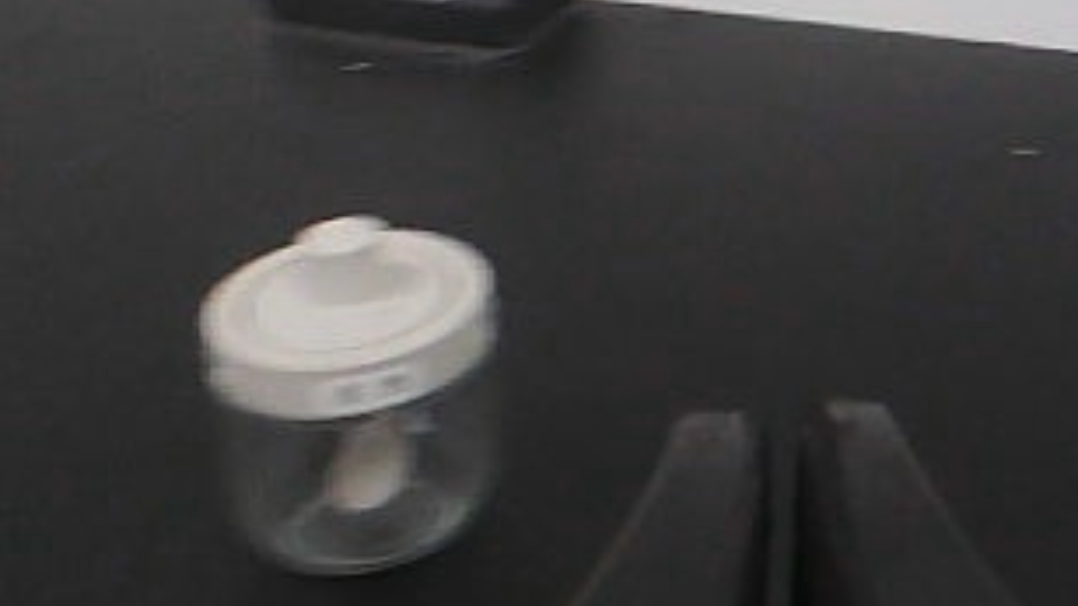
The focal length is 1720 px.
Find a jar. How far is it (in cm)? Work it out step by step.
Position in the image: (348, 345)
Opposite edges: (348, 218), (348, 572)
Apparent span = 572 - 218 = 354 px
Physical span ~ 10.5 cm
Distance = focal length * physical span / apparent span = 1720 * 10.5 / 354 = 51.0 cm
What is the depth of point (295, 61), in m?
0.879
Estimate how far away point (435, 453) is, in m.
0.504
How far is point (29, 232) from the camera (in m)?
0.718
